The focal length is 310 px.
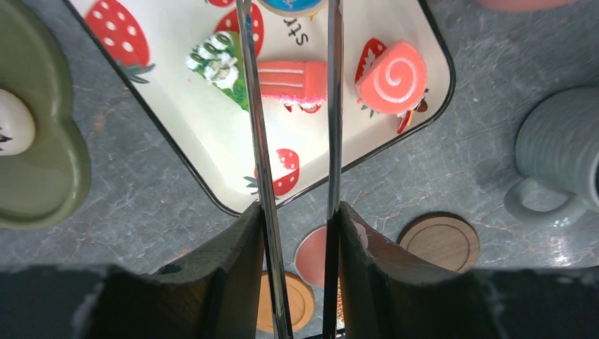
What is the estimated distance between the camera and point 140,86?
29.2 cm

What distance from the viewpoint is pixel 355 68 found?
0.931 feet

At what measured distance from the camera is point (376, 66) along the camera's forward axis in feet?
0.82

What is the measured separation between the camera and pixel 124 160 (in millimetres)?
328

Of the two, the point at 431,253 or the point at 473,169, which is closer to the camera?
the point at 473,169

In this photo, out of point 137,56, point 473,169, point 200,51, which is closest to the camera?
point 200,51

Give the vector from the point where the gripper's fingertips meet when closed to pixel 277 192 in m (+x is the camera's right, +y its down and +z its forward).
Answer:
(-0.025, 0.004, 0.169)

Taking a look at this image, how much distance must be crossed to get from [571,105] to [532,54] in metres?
0.06

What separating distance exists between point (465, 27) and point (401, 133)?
0.11 m

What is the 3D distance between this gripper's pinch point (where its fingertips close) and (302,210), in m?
0.19

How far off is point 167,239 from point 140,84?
17.6 cm

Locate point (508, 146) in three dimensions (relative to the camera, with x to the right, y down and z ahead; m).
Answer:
(0.204, -0.024, 0.302)

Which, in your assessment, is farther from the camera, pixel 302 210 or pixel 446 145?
pixel 302 210

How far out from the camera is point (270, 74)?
0.27 meters

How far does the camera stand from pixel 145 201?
342mm

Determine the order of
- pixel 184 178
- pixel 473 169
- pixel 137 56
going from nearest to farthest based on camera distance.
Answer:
pixel 137 56
pixel 473 169
pixel 184 178

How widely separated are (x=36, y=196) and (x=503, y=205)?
0.51 m

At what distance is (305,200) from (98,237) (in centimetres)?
25.2

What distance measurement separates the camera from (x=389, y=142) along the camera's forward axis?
0.943 ft

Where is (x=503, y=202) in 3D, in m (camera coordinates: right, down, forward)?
(0.210, 0.034, 0.319)

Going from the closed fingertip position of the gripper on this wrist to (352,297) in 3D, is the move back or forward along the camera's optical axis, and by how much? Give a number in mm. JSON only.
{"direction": "back", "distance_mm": 52}

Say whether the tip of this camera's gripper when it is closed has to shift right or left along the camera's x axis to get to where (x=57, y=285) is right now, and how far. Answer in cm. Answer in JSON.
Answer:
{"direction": "left", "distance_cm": 2.5}

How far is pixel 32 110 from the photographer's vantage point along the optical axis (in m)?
0.31

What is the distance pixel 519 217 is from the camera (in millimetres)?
269

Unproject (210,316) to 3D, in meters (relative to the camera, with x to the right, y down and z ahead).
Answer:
(-0.018, 0.028, 0.058)

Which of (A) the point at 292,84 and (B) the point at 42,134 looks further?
(B) the point at 42,134

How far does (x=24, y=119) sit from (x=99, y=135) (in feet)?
0.21
